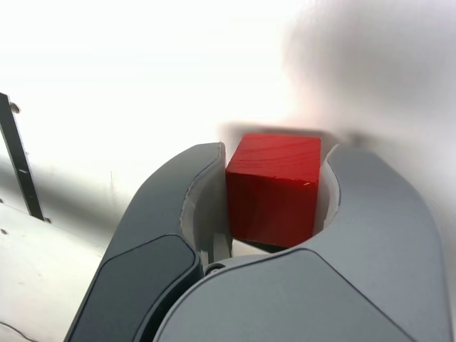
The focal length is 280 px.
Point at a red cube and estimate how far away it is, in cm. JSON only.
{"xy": [273, 170], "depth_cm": 11.8}
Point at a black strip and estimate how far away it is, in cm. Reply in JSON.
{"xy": [10, 132], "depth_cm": 24.2}
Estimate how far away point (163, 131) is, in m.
0.192
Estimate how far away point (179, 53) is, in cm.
15.9
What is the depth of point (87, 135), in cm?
21.6
